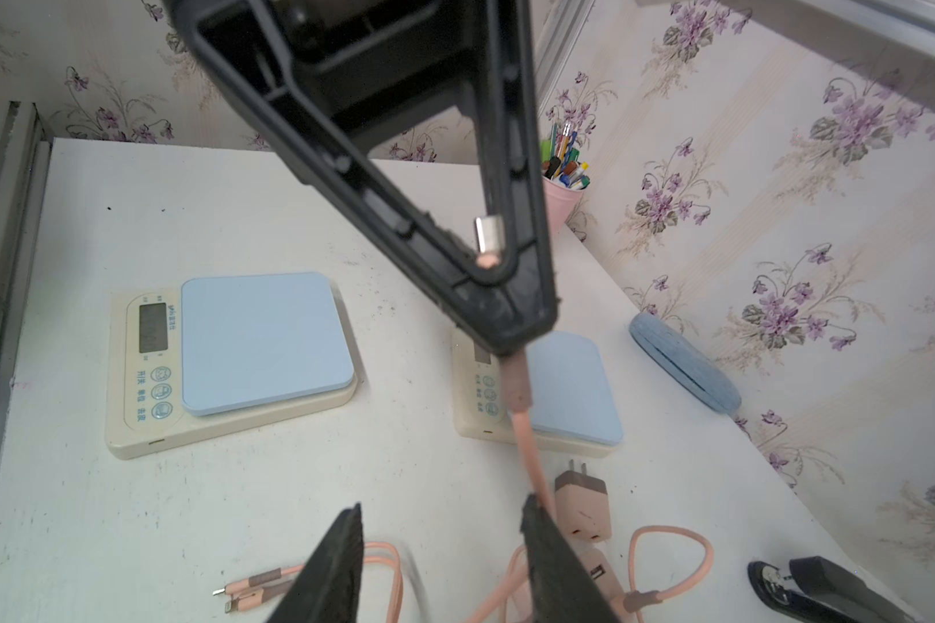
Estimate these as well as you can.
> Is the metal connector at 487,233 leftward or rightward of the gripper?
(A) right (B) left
(A) right
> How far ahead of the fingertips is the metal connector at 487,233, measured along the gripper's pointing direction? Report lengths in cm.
2.1 cm
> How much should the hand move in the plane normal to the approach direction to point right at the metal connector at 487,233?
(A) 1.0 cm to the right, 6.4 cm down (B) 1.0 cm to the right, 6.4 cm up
(B) 1.0 cm to the right, 6.4 cm up
